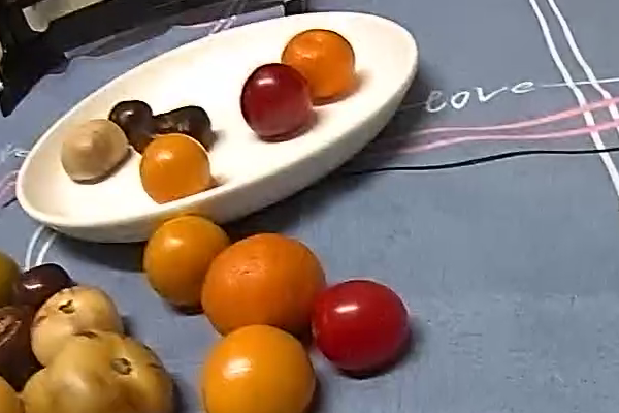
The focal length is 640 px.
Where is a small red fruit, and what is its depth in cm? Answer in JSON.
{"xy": [358, 319], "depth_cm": 20.5}
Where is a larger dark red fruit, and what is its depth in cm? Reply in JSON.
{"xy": [278, 109], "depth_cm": 33.6}
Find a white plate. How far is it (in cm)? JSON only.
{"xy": [203, 72], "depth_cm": 44.7}
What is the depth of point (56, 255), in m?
0.315
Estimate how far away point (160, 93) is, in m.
0.441
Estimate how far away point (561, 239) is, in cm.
24.2
